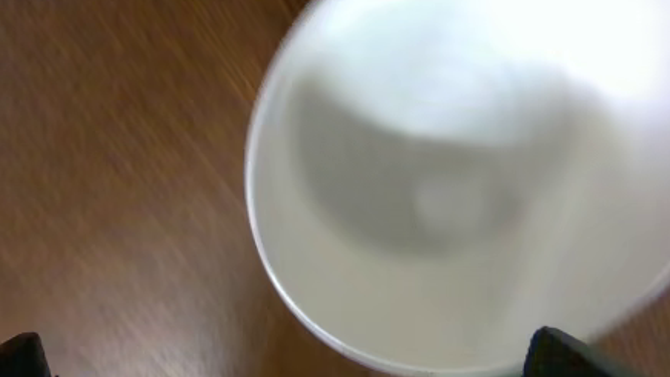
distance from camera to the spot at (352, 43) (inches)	5.8
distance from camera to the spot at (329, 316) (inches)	5.6
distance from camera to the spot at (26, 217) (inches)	6.1
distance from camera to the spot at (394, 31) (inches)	5.8
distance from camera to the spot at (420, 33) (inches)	5.9
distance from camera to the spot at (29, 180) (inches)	5.9
